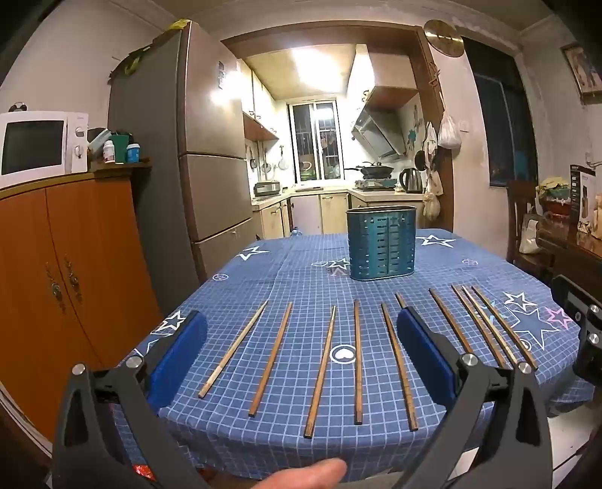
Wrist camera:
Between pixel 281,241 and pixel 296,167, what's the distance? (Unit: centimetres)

295.1cm

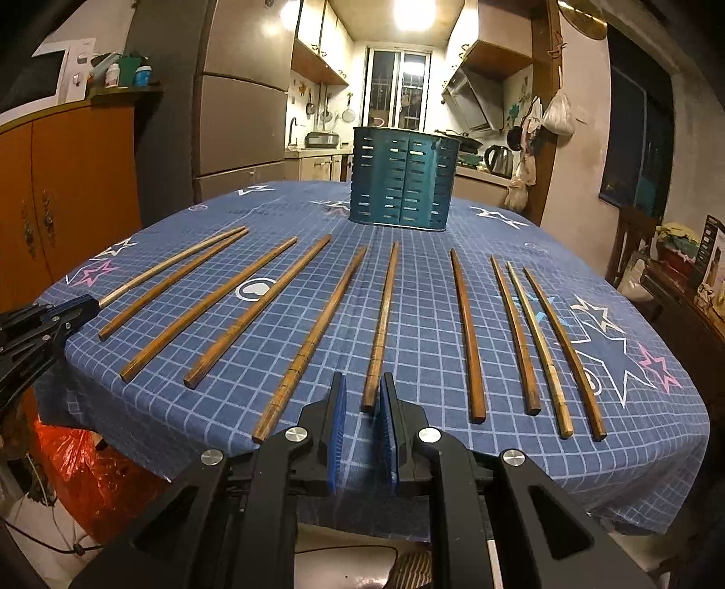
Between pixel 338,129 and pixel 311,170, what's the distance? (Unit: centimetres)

171.6cm

